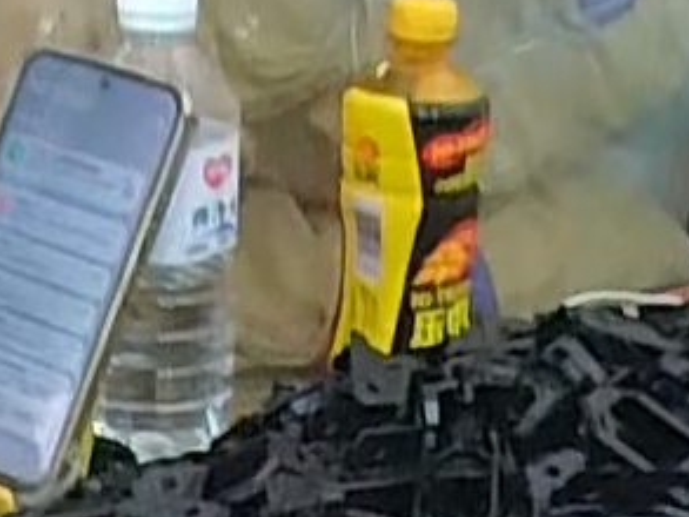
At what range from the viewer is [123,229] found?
0.535 m

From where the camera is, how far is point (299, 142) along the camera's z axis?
2.663 ft

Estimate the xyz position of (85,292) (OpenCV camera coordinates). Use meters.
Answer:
(-0.097, 0.013, 0.532)

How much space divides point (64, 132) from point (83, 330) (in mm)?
78

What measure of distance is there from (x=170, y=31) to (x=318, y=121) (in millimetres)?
220

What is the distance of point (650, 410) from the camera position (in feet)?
1.359

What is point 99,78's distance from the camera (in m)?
0.545

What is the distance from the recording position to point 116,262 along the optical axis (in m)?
0.534

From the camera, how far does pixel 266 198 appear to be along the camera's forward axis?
83.8cm

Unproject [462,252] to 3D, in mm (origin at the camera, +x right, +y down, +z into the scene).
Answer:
(56, -3, 673)

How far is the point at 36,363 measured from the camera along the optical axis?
535 millimetres

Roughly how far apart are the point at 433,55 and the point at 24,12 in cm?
19.4

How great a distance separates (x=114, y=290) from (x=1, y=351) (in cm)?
5.2

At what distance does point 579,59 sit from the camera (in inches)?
34.74

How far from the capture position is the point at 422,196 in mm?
663

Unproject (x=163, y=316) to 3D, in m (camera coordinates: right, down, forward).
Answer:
(-0.078, 0.025, 0.610)
